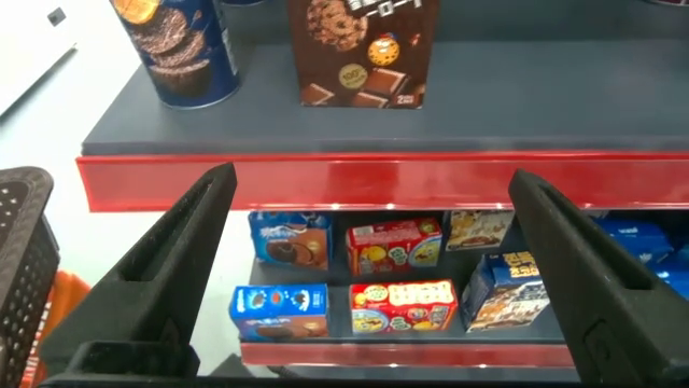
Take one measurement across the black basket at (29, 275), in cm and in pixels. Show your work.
Real span ~ 14.8 cm
Endpoints: (29, 167), (29, 354)
Span in the image = 354 - 167 = 187 px
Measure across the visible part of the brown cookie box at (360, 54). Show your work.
Real span ~ 8.3 cm
Endpoints: (294, 54), (430, 54)
Span in the image = 430 - 294 = 136 px
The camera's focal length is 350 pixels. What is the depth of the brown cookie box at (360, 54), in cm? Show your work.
Depth = focal length * real span / span in the image = 350 * 8.3 / 136 = 21.4 cm
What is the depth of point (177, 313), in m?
0.084
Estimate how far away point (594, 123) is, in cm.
23.3
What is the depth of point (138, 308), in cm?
7.1
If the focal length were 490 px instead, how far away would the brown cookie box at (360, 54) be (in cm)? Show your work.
Depth = focal length * real span / span in the image = 490 * 8.3 / 136 = 29.9 cm
